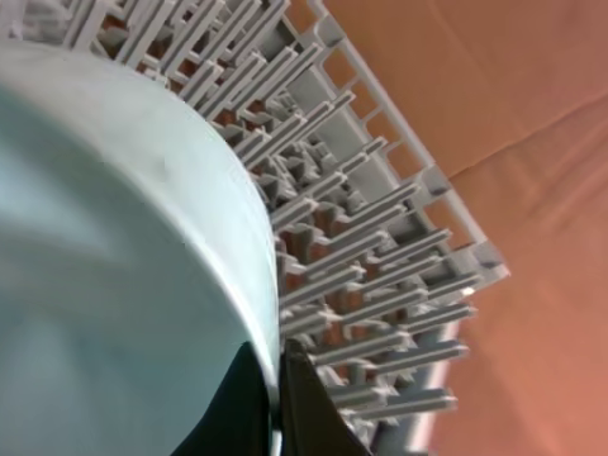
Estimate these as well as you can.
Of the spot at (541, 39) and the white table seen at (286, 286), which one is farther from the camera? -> I can't find the white table in this picture.
